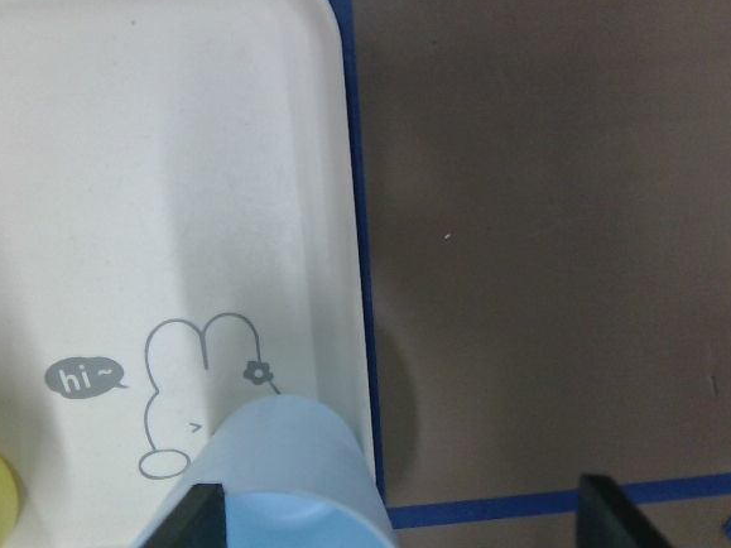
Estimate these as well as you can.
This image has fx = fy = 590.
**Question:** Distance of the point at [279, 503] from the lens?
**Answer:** 21.0 cm

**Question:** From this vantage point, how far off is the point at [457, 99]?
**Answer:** 20.6 cm

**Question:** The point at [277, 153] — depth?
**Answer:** 20.3 cm

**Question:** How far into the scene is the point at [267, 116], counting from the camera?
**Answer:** 20.0 cm

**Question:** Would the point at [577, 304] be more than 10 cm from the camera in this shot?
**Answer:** yes

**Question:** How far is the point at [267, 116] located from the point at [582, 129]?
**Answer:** 11.2 cm

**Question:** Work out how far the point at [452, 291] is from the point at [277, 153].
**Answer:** 8.1 cm

